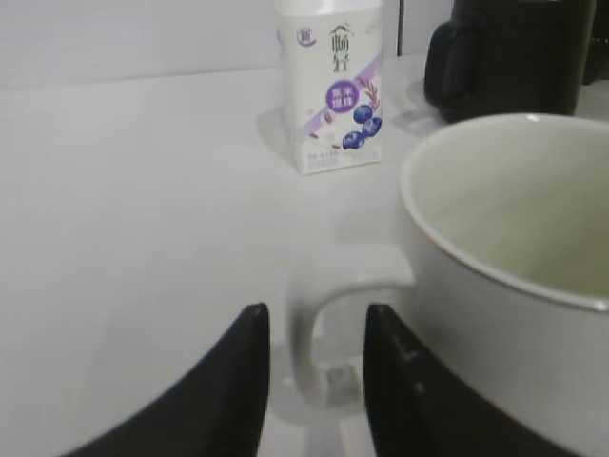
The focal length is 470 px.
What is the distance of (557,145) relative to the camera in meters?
0.143

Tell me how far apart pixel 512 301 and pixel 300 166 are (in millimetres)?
198

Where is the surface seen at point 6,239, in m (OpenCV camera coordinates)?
(-0.160, 0.014, 0.254)

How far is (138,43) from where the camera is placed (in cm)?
42.4

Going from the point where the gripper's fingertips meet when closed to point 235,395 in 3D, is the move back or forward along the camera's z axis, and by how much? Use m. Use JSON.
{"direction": "back", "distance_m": 0.041}

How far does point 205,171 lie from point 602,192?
0.724ft

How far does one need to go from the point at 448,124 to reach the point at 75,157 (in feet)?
0.850

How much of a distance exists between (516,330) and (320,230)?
0.483 feet

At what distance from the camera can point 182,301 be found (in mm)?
208

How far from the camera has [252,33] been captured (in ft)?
1.411

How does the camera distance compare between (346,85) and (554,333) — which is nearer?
(554,333)

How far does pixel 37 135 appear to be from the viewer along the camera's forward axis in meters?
0.355

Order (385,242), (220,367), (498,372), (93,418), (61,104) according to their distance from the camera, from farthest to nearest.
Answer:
(61,104) → (385,242) → (93,418) → (498,372) → (220,367)

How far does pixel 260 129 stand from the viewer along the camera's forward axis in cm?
34.1

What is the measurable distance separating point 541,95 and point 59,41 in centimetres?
39.1

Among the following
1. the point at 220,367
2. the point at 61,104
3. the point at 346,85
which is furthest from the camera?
the point at 61,104

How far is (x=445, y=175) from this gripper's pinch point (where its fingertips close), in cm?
6.9

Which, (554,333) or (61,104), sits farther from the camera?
(61,104)

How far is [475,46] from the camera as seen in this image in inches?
11.26

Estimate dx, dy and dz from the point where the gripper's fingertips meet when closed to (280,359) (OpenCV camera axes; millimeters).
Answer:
(-12, 21, 60)

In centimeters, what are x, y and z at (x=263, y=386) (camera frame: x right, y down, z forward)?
(-1.0, 4.0, 10.7)

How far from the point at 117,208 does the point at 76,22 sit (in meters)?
0.231

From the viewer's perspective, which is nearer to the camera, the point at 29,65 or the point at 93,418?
the point at 93,418

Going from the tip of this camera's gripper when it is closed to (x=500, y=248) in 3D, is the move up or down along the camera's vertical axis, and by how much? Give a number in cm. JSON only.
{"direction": "up", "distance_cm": 2.3}

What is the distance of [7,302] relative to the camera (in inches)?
8.48

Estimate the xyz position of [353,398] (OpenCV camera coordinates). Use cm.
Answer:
(1.7, 6.4, 16.3)

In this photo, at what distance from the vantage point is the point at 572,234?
14.4 cm
